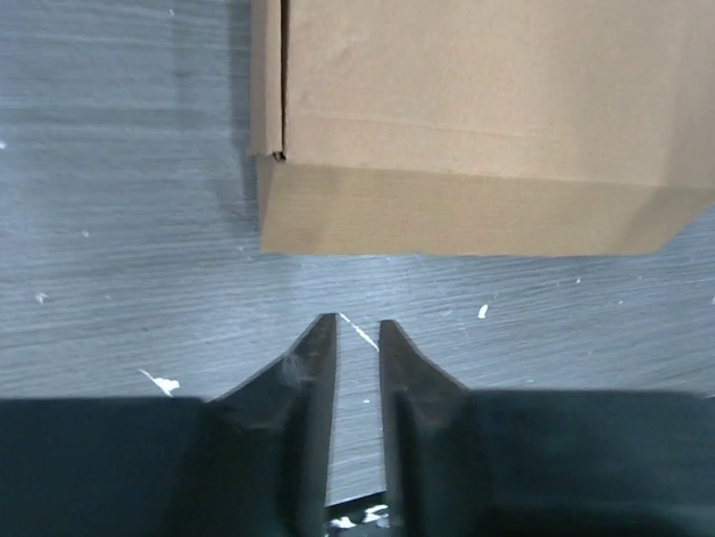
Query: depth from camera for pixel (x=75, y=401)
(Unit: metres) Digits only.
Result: 0.035
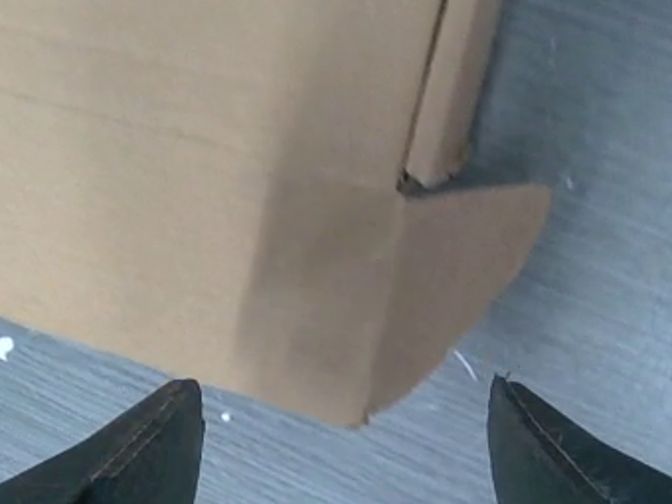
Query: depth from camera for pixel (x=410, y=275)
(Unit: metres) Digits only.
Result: 0.160
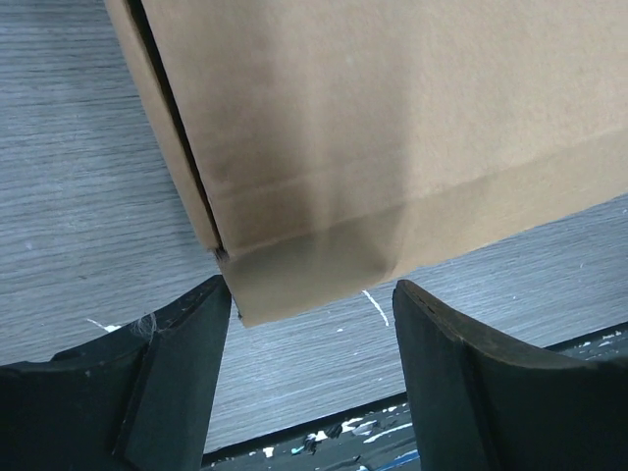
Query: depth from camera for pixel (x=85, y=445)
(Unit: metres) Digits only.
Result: 0.061
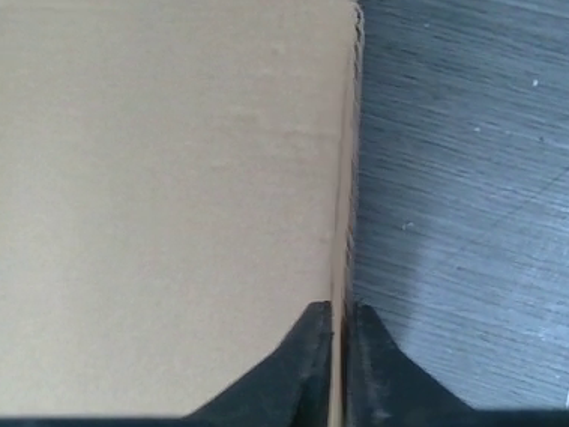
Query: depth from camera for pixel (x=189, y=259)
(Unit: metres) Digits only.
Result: 0.245
